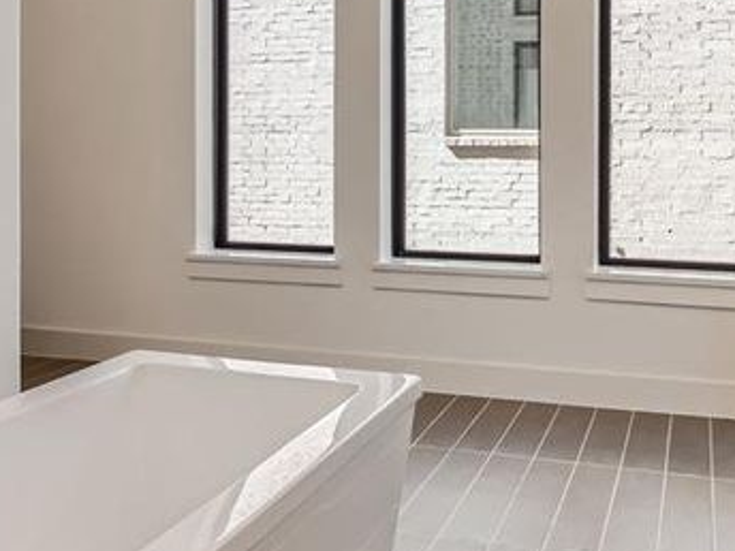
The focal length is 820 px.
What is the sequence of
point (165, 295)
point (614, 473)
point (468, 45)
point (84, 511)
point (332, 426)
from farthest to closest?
point (165, 295)
point (468, 45)
point (614, 473)
point (84, 511)
point (332, 426)

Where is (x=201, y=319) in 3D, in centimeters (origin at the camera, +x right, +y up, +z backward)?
(-73, -17, -407)

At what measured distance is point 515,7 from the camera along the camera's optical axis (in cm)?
333

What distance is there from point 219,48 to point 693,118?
2.23 meters

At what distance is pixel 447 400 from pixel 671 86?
5.22 feet

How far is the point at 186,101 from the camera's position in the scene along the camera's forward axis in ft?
12.8

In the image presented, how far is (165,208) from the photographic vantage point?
4040 mm

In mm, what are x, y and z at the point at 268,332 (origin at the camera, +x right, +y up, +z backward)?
(-418, -225, -3933)

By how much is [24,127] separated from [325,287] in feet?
5.73

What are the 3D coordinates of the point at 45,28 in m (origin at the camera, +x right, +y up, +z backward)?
(-1.53, 1.22, -4.13)

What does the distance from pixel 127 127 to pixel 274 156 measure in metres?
0.72

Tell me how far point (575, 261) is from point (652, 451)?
0.80 meters

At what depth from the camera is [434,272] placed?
354cm

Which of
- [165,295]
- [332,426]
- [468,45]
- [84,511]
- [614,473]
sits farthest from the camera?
[165,295]

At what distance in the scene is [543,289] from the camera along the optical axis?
337 centimetres

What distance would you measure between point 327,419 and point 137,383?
644 millimetres

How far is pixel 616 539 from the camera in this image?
91.9 inches

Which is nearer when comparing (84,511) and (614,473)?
(84,511)

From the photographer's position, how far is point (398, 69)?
358cm

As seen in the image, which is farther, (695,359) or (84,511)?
(695,359)

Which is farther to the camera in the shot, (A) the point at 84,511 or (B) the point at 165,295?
(B) the point at 165,295

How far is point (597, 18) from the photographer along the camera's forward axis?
10.3 feet

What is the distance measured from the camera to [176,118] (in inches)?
155
